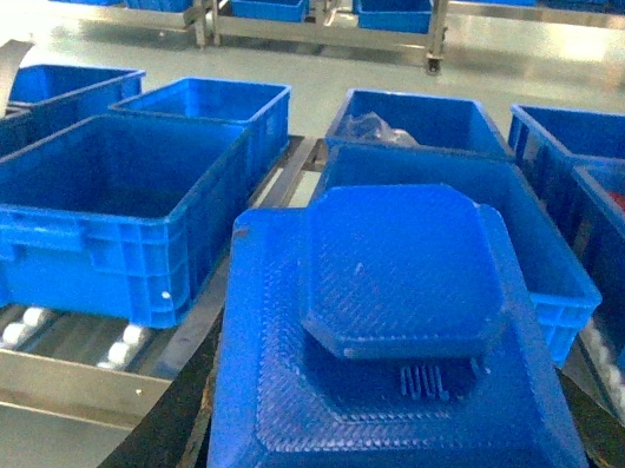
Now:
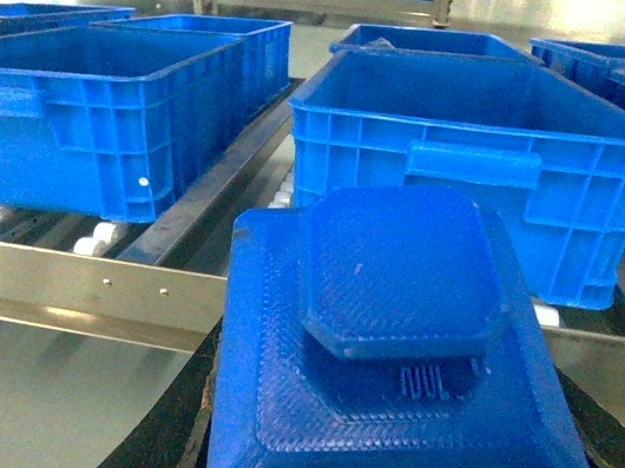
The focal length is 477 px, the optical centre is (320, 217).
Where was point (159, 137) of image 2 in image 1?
[179, 256]
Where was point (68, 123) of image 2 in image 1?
[104, 252]
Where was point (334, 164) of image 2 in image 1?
hidden
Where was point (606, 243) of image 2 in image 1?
hidden
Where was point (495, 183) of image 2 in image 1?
hidden
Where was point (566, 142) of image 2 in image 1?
hidden
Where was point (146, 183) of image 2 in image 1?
[168, 296]
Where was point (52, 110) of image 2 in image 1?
[91, 242]
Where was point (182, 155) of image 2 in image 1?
[196, 261]
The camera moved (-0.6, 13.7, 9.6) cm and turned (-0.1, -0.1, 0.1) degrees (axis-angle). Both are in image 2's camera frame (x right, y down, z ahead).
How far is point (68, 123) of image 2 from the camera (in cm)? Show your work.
Same point in image 1: (104, 252)
Lens distortion: small
With the camera's turn undone = (104, 252) rotated by (0.1, 0.1, -0.1) degrees = (105, 252)
Disparity in y = 252 - 123 = 129 px
Pixels from centre = 252 - 217 = 35 px
Depth = (focal length * move down - pixels from centre * move ahead) / disparity = (477 * 13.7 - 35 * 9.6) / 129 = (6534.9 - 336) / 129 = 6198.9 / 129 = 48.1 cm
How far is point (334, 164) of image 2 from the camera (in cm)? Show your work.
Same point in image 1: hidden, so can't triangulate
Depth: about 41.4 cm
